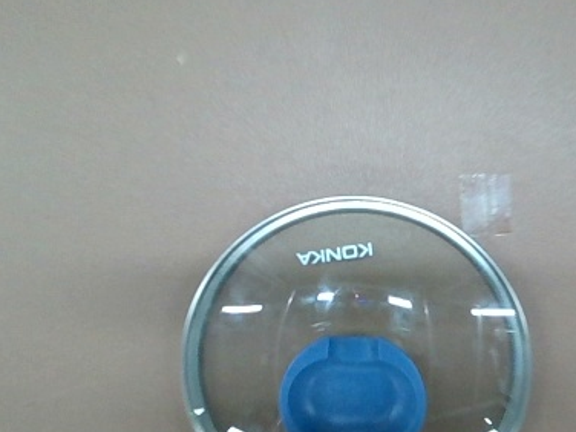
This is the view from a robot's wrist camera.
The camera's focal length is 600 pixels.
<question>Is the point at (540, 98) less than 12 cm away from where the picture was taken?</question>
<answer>No.</answer>
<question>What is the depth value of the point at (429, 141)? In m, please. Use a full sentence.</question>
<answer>The estimated depth of the point at (429, 141) from the camera is 0.282 m.</answer>
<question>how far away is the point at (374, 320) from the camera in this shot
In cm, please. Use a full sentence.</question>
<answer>The distance between the lens and the point at (374, 320) is 28.6 cm.</answer>
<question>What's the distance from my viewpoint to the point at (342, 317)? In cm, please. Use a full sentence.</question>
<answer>Relative to the camera, the point at (342, 317) sits at a depth of 28.8 cm.</answer>
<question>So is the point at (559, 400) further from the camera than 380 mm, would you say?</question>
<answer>No.</answer>
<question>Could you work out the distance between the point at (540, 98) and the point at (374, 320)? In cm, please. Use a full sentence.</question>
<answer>The distance of the point at (540, 98) from the point at (374, 320) is about 13.2 cm.</answer>
